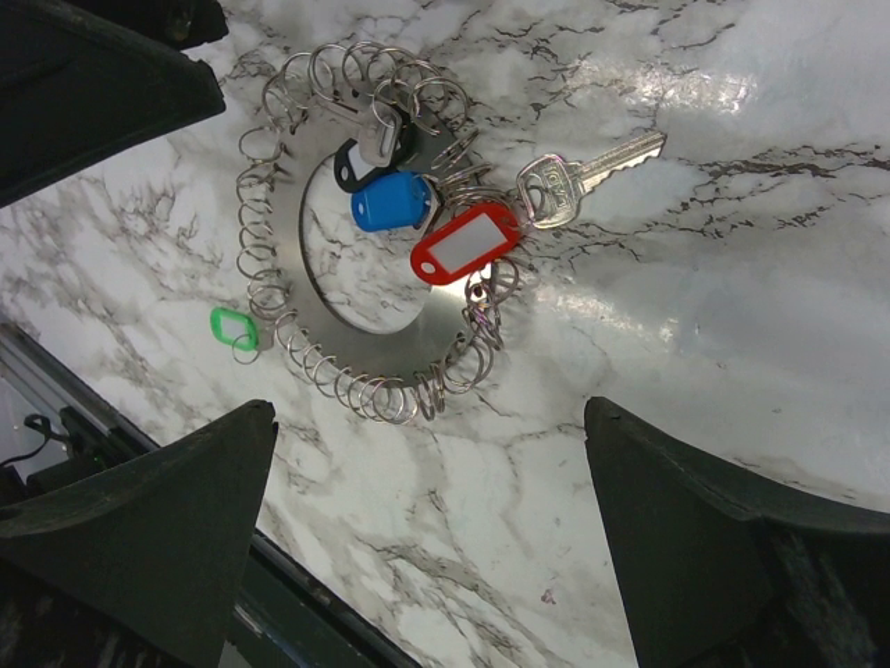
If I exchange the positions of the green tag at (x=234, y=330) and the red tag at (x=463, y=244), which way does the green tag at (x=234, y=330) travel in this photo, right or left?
Right.
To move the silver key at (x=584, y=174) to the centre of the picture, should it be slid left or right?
Left.
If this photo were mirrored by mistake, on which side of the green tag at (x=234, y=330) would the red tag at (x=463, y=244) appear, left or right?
Left.
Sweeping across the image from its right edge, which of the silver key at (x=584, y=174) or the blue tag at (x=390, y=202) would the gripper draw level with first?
The silver key.
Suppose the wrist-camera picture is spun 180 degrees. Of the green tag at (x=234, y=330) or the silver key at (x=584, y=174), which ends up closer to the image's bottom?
The silver key.
